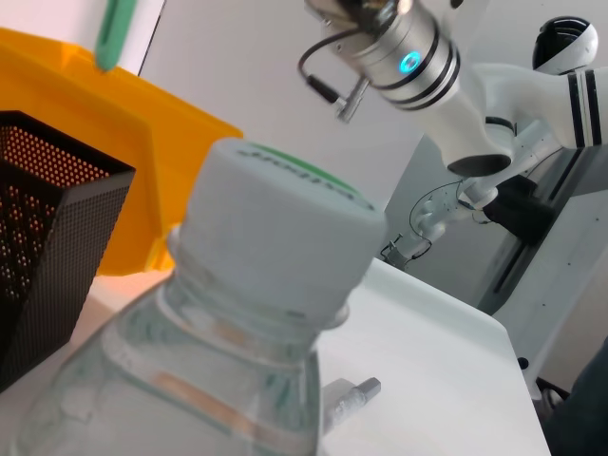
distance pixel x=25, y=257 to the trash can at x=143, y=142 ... 13.7 centimeters
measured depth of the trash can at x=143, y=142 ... 36.3 centimeters
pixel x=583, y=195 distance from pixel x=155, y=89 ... 169.0 centimeters
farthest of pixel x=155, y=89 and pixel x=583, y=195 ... Pixel x=583, y=195
